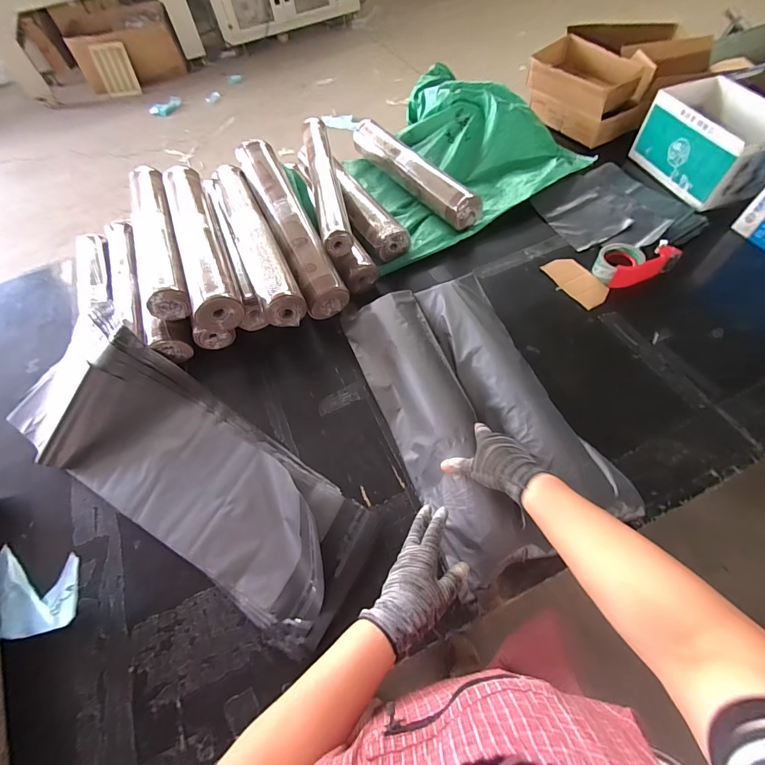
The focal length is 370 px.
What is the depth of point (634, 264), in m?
0.825
